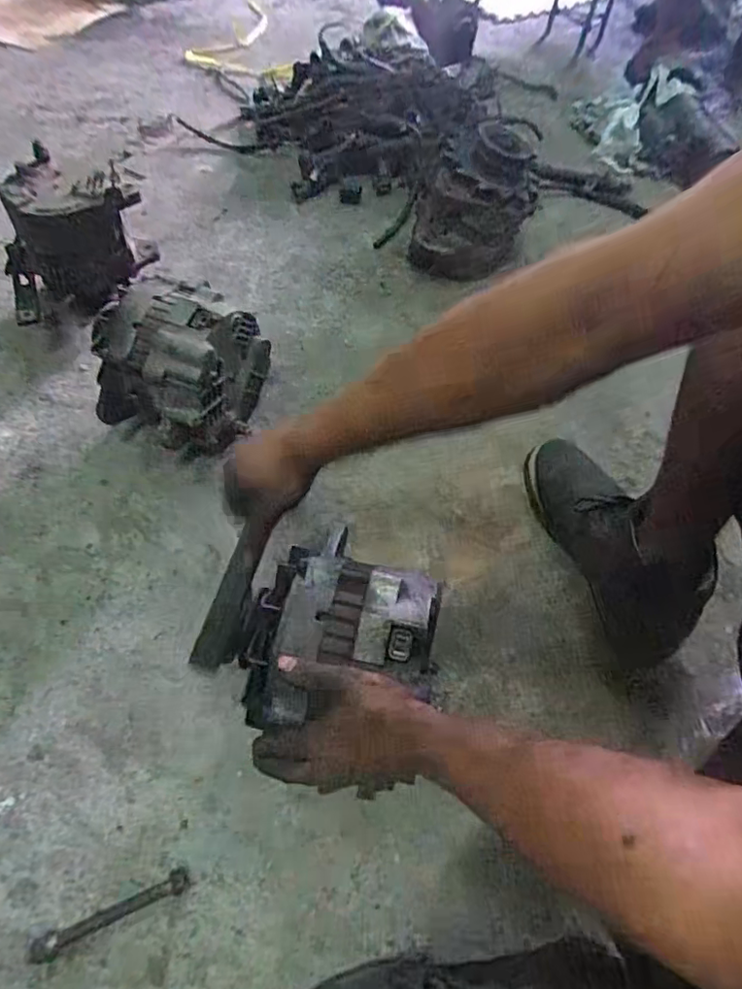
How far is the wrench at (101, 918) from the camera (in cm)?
48.4
